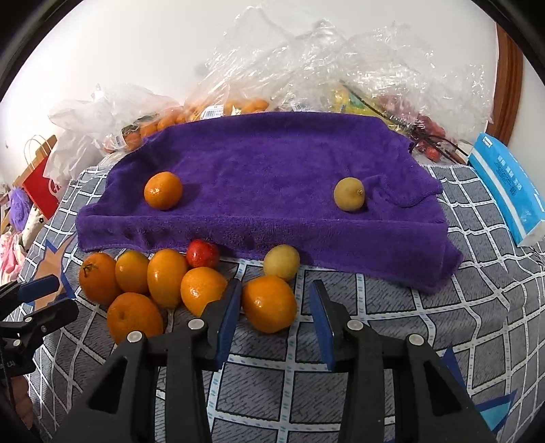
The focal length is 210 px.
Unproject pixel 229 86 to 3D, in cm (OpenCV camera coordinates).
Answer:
(-8.3, -25.7, 30.0)

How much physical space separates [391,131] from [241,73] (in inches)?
10.43

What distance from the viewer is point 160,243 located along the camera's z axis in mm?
151

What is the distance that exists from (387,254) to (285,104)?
27.2cm

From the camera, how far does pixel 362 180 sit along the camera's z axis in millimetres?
194

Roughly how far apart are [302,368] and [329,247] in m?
0.077

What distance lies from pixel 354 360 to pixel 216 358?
0.158 ft

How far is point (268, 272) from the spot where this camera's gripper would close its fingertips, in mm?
13

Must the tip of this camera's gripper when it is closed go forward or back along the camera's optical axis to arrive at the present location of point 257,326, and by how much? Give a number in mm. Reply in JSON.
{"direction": "back", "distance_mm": 21}

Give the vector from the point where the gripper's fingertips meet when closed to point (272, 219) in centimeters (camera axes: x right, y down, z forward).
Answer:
(-0.4, -4.4, 0.2)

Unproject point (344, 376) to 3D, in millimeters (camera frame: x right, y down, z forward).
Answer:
(38, 81, 93)

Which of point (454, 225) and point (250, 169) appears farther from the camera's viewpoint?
point (250, 169)

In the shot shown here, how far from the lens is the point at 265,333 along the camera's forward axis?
0.377 feet

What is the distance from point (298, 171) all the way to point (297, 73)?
0.207 meters

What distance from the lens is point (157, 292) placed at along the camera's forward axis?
0.393 feet

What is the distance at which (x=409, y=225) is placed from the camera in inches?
4.59

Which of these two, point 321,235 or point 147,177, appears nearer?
point 321,235

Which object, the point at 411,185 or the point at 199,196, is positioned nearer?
the point at 411,185

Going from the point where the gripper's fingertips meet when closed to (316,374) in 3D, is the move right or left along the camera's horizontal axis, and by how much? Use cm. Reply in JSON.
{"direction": "right", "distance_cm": 2.1}

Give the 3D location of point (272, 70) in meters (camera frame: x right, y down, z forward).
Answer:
(-0.007, -0.275, 0.281)

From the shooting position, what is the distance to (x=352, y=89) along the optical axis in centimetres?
25.1

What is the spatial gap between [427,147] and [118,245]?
0.409 metres

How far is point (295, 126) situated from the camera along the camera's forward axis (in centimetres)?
26.1

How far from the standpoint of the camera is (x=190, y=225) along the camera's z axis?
5.41 inches

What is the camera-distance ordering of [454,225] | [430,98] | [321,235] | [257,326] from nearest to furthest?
[257,326] < [321,235] < [454,225] < [430,98]

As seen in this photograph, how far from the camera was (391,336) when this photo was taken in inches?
3.75

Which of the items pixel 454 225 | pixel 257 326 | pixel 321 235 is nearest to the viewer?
pixel 257 326
